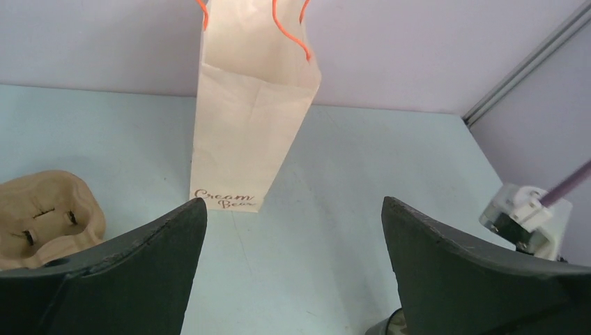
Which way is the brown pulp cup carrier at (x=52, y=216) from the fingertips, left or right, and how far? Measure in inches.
left: 12.0 in
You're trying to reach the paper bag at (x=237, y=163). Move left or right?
left
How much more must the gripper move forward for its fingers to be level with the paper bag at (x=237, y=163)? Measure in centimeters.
17.0 cm
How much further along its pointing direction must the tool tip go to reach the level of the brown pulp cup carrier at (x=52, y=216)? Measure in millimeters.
110 mm
